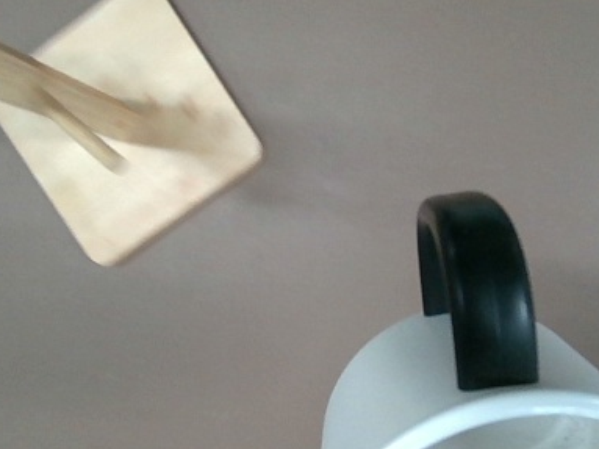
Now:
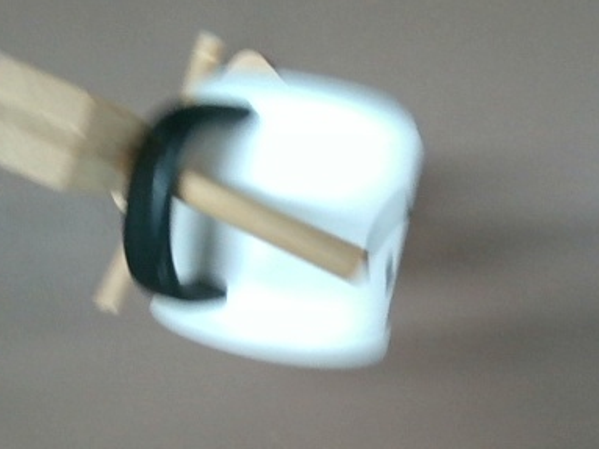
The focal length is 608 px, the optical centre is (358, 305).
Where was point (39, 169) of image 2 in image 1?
moved
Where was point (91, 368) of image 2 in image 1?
out of view
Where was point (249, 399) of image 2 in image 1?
[91, 335]
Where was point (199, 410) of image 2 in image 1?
[40, 336]
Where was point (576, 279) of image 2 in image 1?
hidden
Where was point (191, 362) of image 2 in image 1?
[40, 285]
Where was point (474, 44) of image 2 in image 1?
[377, 6]
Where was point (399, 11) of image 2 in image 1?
out of view
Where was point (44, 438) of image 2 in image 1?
out of view
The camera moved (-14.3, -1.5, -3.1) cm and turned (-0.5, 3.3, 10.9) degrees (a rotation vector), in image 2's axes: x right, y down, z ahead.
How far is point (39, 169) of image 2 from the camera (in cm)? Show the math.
Same point in image 1: it moved, so can't triangulate
Estimated depth ≈ 14.7 cm
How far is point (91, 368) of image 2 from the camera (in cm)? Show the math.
Same point in image 1: out of view, so can't triangulate
Estimated depth ≈ 49.6 cm
